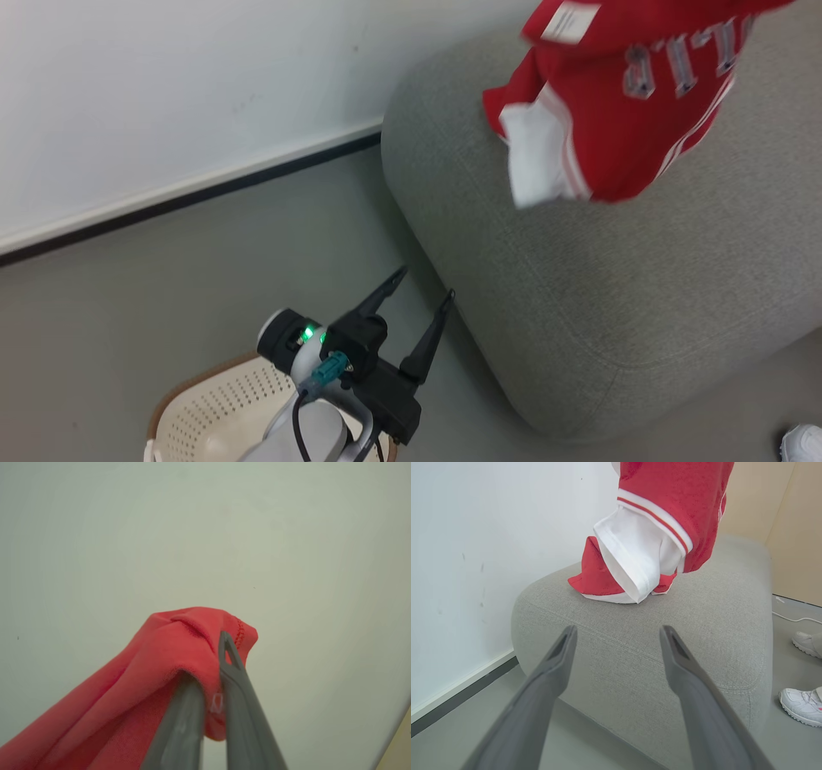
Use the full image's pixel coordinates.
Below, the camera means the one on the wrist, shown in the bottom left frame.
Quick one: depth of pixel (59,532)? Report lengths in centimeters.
Pixel (59,532) sits about 47.9 centimeters away.
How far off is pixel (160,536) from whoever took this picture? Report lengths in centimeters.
Close to 50.0 centimeters.
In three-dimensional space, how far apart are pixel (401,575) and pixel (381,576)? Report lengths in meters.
Looks like 0.068 meters.
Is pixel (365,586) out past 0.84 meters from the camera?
no
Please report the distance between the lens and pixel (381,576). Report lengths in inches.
It's 20.6 inches away.
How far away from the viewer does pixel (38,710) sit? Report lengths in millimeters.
Roughly 511 millimeters.
